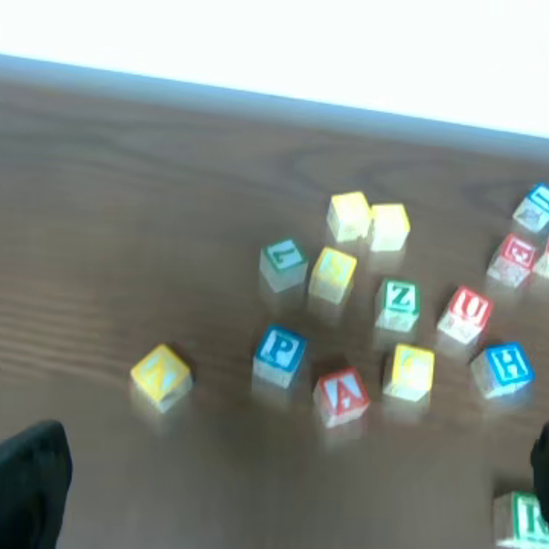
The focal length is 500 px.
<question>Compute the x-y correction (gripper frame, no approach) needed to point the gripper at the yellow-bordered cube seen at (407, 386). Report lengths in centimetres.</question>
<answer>8.0 centimetres right, 15.9 centimetres down.</answer>
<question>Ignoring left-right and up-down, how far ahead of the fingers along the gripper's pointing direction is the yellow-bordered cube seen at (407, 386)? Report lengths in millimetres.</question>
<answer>217 millimetres.</answer>
